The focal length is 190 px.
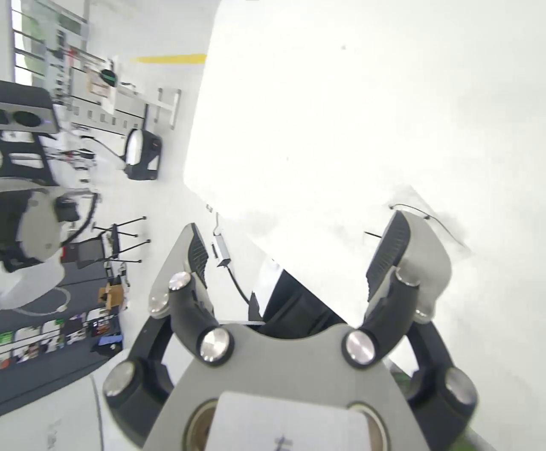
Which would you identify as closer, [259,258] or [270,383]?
[270,383]

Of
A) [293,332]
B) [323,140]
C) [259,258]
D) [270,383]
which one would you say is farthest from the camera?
[259,258]

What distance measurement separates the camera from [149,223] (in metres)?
3.07

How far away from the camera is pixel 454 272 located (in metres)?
0.23

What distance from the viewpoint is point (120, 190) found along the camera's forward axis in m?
3.78

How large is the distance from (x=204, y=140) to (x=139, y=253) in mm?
3724

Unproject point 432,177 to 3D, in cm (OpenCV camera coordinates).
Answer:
(18.4, -4.4, 24.3)

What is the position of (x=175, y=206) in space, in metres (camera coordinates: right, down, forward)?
(-1.499, -0.066, 2.488)

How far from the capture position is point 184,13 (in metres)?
2.27

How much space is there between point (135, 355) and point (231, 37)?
2.324 feet

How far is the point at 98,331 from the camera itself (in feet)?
11.13

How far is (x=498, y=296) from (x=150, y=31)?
4618mm

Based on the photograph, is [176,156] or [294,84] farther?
[176,156]

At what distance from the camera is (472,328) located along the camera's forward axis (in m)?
0.22

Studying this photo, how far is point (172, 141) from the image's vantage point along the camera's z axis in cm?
253.2

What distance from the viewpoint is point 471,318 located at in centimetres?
22.0

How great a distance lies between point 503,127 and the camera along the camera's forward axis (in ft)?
0.67

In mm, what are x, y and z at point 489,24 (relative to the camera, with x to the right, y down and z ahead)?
(224, -209, 210)

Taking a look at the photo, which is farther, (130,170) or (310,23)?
(130,170)

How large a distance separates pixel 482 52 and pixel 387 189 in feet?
0.58

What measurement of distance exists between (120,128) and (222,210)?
3486 mm

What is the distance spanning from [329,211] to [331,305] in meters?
0.16

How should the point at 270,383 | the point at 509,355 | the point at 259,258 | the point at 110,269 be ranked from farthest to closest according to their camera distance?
the point at 110,269
the point at 259,258
the point at 509,355
the point at 270,383
